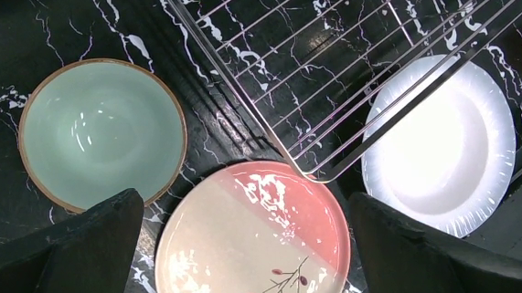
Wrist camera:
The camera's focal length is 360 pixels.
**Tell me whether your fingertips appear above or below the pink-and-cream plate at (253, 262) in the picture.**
above

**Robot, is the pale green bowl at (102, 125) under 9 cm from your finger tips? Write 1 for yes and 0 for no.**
0

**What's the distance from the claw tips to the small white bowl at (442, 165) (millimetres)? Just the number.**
355

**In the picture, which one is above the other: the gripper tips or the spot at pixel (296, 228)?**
the gripper tips

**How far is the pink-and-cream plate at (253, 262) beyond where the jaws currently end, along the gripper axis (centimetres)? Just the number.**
7.0

